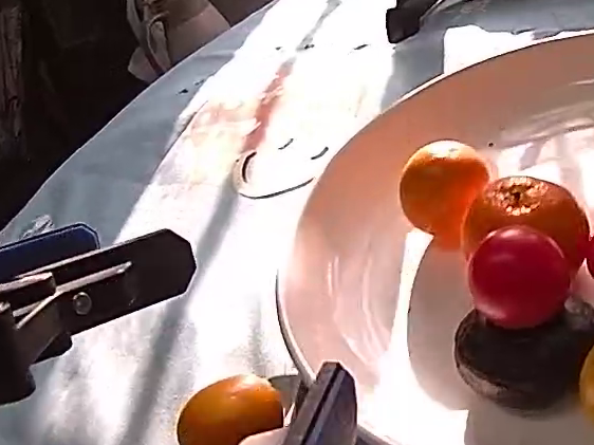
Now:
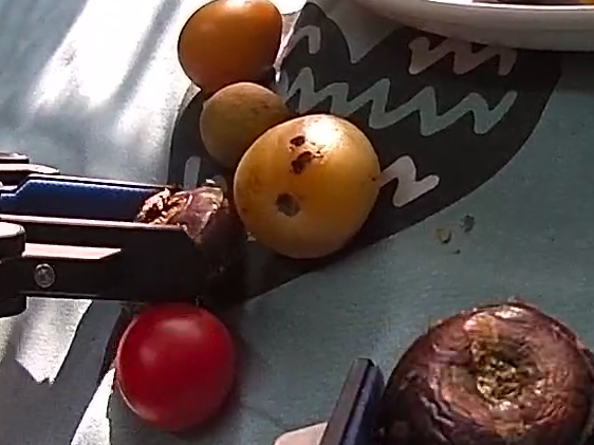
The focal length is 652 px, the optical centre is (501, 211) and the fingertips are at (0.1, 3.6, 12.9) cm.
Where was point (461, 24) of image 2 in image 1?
out of view
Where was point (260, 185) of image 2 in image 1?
out of view
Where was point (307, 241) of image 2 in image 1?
out of view
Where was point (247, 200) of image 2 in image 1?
out of view
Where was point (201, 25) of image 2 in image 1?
[198, 417]
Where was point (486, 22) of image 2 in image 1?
out of view
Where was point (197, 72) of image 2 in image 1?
out of view
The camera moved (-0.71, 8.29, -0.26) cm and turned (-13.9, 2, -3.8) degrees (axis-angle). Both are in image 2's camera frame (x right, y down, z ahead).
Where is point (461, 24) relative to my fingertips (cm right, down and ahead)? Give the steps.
Same point in image 1: out of view, so can't triangulate
Depth ≈ 17.5 cm
Right of the camera ≈ -1.1 cm
Down from the camera ≈ -5.2 cm
From the fingertips = (right, down, depth) − fingertips = (-1.1, -5.2, 17.5) − (0.1, 3.6, 12.9) = (-1.2, -8.8, 4.6) cm
Between the fingers? no
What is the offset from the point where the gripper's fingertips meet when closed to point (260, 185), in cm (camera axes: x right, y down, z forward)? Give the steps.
Same point in image 1: out of view, so can't triangulate
Depth ≈ 15.7 cm
Right of the camera ≈ -6.1 cm
Down from the camera ≈ -0.7 cm
From the fingertips = (right, down, depth) − fingertips = (-6.1, -0.7, 15.7) − (0.1, 3.6, 12.9) = (-6.2, -4.3, 2.8) cm
Between the fingers? no
